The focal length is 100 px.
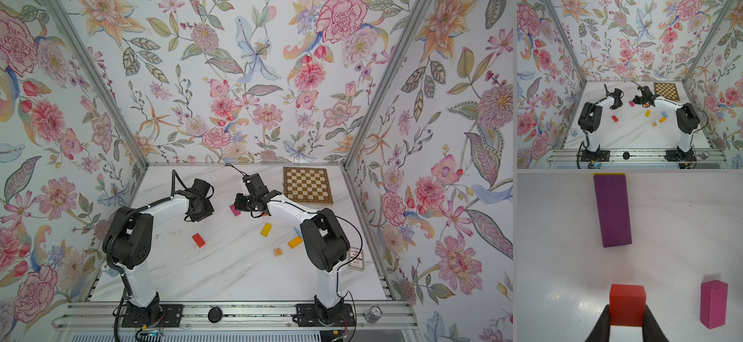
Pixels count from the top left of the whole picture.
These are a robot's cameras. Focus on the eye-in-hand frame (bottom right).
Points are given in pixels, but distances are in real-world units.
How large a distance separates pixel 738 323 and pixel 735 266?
10.3 centimetres

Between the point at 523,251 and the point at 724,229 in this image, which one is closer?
the point at 523,251

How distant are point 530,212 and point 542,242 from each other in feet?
0.09

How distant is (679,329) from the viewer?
147mm

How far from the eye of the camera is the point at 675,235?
120 mm

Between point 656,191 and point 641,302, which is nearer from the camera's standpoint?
point 641,302

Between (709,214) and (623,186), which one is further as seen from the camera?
(709,214)

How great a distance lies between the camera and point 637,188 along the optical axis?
10.1 cm

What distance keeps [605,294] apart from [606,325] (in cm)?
4.2

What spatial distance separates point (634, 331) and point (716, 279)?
0.14m

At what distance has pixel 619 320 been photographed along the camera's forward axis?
0.08 metres

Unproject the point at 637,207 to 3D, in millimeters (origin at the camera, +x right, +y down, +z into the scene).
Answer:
(8, -51, 104)

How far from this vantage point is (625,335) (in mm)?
128

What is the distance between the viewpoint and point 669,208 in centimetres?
11.2

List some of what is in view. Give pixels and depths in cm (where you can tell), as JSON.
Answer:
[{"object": "yellow block", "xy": [609, 173]}, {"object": "red block", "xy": [627, 303], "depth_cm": 7.8}, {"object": "magenta block", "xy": [714, 304], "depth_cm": 13.3}, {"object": "purple block", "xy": [613, 210], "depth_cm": 8.7}]

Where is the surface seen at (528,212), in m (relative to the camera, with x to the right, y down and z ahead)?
(-0.092, -0.038, 0.083)

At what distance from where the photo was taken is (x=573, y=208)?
91 millimetres

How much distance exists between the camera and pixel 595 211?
3.77 inches
